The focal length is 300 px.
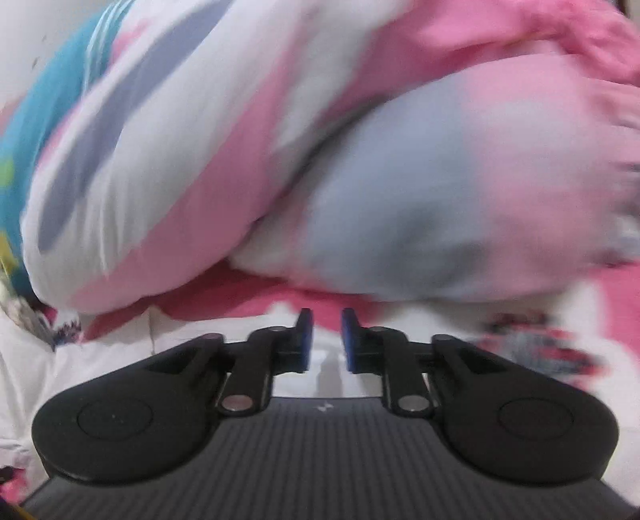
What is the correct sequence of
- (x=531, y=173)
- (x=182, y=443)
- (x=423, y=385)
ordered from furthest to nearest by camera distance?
(x=531, y=173) → (x=423, y=385) → (x=182, y=443)

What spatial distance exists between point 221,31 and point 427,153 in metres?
0.134

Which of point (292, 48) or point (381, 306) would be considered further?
point (381, 306)

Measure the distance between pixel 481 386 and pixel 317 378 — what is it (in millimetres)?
187

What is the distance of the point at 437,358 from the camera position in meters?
0.082

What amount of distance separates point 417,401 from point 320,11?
174 mm

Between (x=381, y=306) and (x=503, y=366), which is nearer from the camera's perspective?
(x=503, y=366)

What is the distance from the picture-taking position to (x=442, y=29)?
5.19 inches

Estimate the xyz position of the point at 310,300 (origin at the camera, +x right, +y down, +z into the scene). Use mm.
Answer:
(-15, 34, 264)

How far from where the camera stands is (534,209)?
12.7 centimetres

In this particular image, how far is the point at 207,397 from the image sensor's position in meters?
0.064

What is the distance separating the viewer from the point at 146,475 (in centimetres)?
3.5

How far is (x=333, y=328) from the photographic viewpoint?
247mm

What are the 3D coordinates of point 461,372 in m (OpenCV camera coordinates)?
(0.035, 0.028, 0.068)

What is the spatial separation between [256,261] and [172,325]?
0.157 m

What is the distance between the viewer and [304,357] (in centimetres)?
9.4

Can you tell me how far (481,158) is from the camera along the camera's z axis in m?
0.134

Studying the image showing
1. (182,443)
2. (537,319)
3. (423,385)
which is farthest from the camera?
(537,319)

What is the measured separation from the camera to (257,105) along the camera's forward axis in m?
0.137

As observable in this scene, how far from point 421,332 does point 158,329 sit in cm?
30.1

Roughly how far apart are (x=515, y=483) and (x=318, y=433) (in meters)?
0.039

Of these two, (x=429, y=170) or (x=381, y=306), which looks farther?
(x=381, y=306)

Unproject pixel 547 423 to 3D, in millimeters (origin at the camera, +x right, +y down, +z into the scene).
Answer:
(46, 34, 44)
